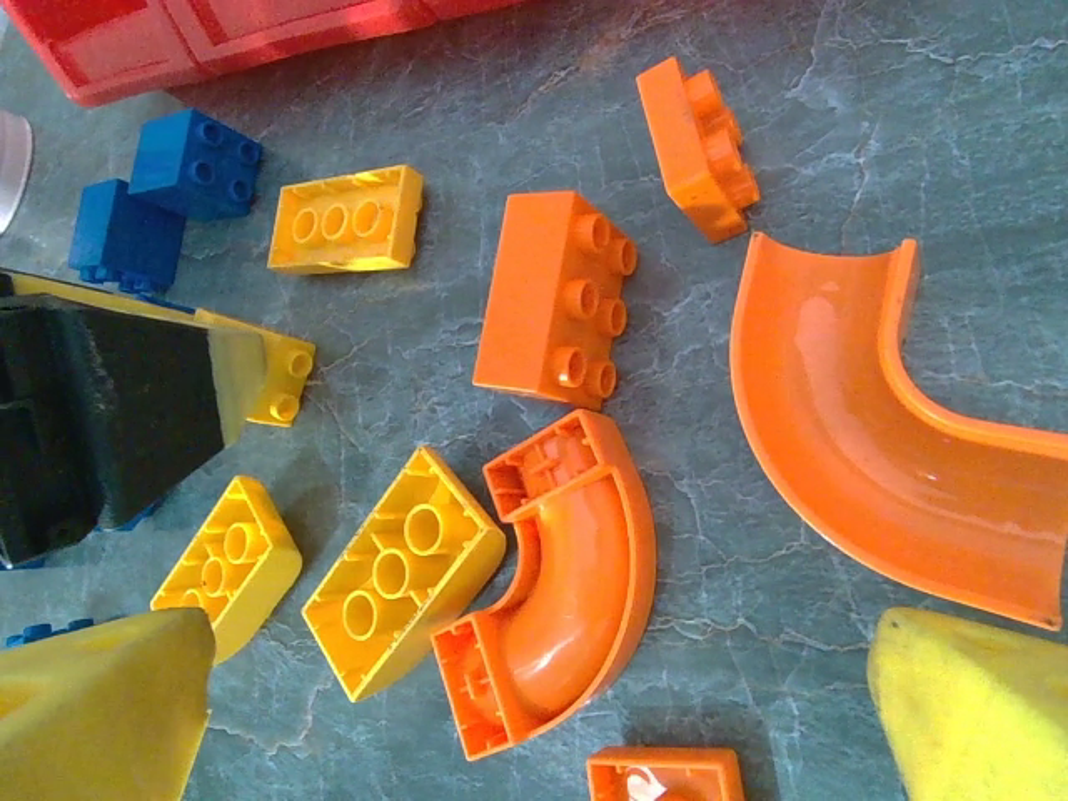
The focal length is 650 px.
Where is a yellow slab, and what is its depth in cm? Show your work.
Location: (401, 574)
Edge pixels: (349, 544), (450, 618)
Size in pixels = sqrt((450 - 349)^2 + (618 - 544)^2) = 125 px
True size ≈ 3.6 cm
Depth = focal length * true size / size in pixels = 650 * 3.6 / 125 = 18.7 cm
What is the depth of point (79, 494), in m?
0.168
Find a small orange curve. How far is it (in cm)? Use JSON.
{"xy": [561, 586], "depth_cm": 15.7}
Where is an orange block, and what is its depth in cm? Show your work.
Location: (549, 301)
Edge pixels: (540, 397), (579, 196)
Size in pixels = sqrt((579 - 540)^2 + (397 - 196)^2) = 205 px
True size ≈ 4.8 cm
Depth = focal length * true size / size in pixels = 650 * 4.8 / 205 = 15.2 cm
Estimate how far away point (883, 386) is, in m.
0.125
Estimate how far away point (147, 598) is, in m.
0.271
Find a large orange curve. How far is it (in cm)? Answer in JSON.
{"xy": [885, 434], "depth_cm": 12.5}
